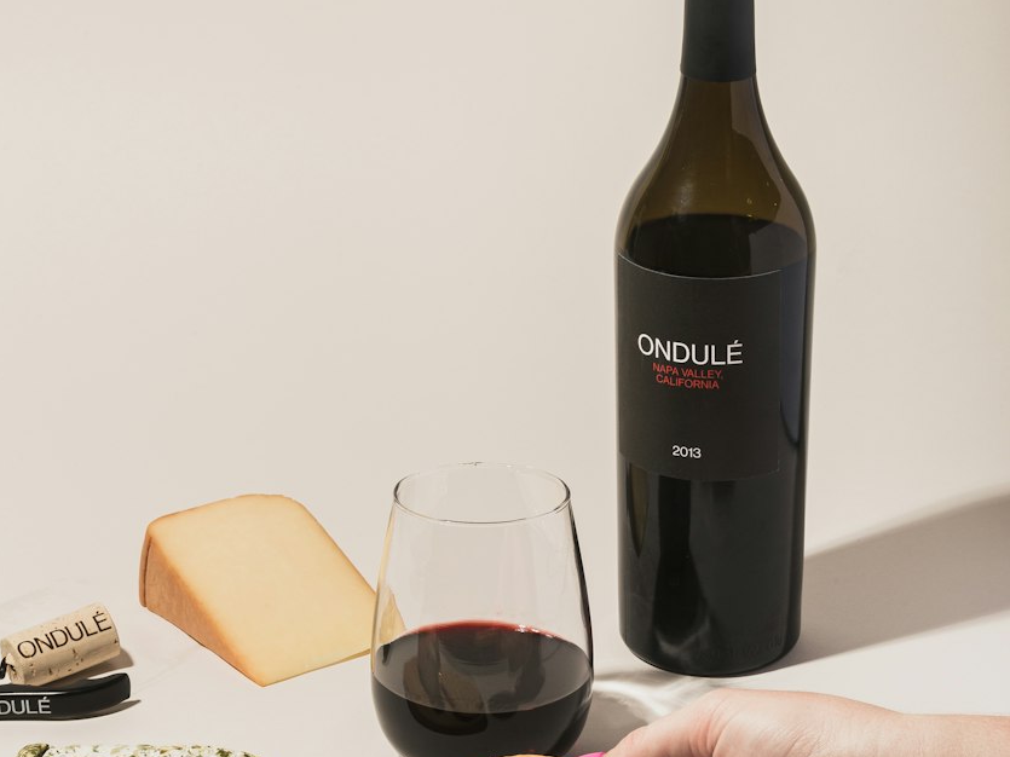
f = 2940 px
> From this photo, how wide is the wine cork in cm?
about 2.4 cm
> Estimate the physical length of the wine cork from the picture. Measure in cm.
about 4.7 cm
